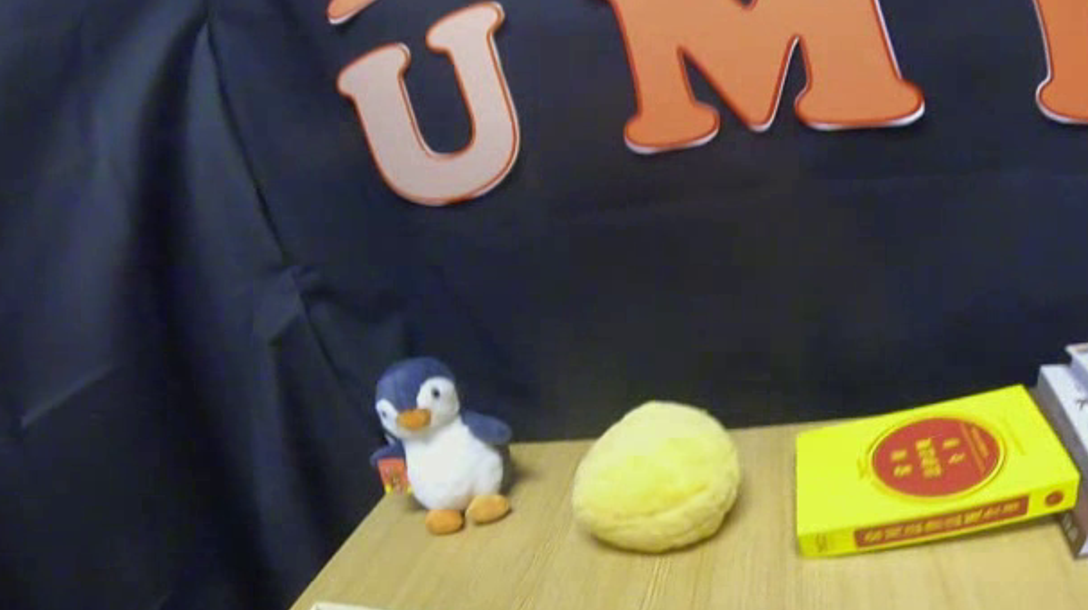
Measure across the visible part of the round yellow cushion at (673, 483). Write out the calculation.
Real size ≈ 14.6 cm
Edges: (586, 454), (732, 503)
Apparent size = √((732 - 586)² + (503 - 454)²) = 154 px
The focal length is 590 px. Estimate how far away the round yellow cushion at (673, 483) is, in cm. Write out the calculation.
Depth = focal length · real size / apparent size = 590 · 14.6 / 154 = 55.9 cm
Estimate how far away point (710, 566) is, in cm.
52.2
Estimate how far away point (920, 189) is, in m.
0.575
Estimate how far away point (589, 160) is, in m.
0.691
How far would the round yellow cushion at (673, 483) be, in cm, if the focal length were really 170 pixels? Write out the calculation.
Depth = focal length · real size / apparent size = 170 · 14.6 / 154 = 16.1 cm
